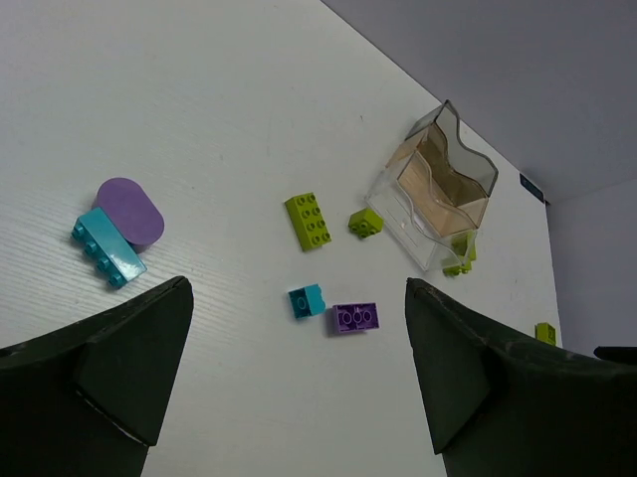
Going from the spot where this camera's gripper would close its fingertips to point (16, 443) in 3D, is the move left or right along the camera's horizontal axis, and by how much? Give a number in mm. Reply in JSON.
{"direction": "left", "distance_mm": 44}

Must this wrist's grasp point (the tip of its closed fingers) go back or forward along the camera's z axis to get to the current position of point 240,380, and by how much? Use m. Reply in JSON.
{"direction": "forward", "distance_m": 0.227}

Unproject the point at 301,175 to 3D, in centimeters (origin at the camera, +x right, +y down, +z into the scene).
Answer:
(-1.2, -8.4, 49.1)

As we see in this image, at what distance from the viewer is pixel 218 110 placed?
0.444 metres

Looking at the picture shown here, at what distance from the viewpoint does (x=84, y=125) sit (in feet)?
1.157

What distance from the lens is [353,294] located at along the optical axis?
1.614ft

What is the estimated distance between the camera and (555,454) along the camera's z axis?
6.1 centimetres

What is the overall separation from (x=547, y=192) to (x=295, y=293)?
2.684 feet

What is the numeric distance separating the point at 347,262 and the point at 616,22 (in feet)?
1.775

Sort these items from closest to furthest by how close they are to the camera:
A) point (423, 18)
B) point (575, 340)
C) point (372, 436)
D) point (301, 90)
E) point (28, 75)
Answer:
1. point (28, 75)
2. point (372, 436)
3. point (301, 90)
4. point (423, 18)
5. point (575, 340)

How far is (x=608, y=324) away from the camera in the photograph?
789 millimetres

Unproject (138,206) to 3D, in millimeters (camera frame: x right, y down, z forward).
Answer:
(-147, -31, 331)

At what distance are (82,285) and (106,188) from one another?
8.3 cm

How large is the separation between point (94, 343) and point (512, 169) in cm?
95.3

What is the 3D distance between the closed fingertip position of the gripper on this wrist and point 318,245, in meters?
0.329

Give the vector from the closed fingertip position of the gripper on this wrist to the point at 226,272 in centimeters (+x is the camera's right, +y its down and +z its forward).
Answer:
(-8.1, 1.4, 24.8)

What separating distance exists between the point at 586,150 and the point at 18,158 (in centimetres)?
96.1

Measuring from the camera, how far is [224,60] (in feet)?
1.532

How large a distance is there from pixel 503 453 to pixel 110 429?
86 mm

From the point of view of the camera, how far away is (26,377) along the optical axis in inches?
2.53

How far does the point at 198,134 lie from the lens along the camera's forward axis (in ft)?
1.379

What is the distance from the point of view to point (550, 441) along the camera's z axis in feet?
0.200

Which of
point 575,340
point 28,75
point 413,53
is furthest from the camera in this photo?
point 575,340

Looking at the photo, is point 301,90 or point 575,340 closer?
point 301,90

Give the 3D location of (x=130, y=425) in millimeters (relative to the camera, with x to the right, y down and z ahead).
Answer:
(-47, 48, 100)

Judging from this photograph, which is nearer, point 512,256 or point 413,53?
point 413,53

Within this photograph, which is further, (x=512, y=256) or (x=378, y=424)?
(x=512, y=256)
